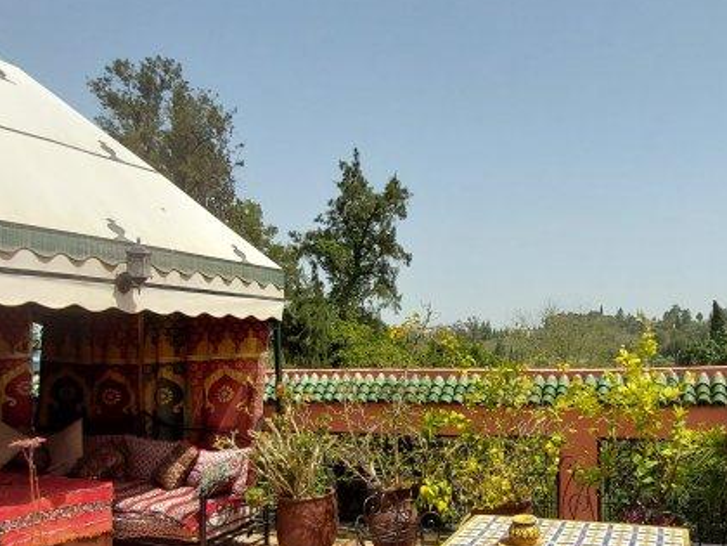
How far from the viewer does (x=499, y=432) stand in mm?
6298

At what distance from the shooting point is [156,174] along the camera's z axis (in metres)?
8.87

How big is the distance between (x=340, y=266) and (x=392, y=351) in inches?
518

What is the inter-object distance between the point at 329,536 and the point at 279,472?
2.71 feet

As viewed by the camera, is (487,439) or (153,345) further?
(153,345)

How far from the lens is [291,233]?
27497 mm

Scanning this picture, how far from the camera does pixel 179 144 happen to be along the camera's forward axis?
106 feet

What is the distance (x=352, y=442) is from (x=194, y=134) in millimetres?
27515

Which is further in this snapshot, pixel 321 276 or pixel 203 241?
pixel 321 276

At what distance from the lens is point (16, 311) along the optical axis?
29.5 feet

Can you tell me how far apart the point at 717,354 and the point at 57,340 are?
1909 cm

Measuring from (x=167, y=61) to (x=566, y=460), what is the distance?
30.7 meters

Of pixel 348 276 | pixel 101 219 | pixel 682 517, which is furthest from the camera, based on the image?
pixel 348 276

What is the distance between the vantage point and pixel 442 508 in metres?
5.75

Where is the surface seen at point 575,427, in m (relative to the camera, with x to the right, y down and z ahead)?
(2.31, 1.69, 6.45)

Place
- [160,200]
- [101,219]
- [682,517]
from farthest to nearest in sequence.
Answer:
1. [160,200]
2. [101,219]
3. [682,517]

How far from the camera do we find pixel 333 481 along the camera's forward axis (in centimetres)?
661

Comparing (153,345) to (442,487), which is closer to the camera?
(442,487)

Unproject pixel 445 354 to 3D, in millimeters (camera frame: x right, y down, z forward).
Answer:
(1192, 1167, 8721)

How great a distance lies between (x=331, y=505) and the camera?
6.47 meters

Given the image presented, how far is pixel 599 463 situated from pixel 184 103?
97.9ft

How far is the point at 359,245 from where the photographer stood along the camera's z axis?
87.4 ft

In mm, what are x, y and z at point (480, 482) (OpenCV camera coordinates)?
(1130, 2025, 5805)
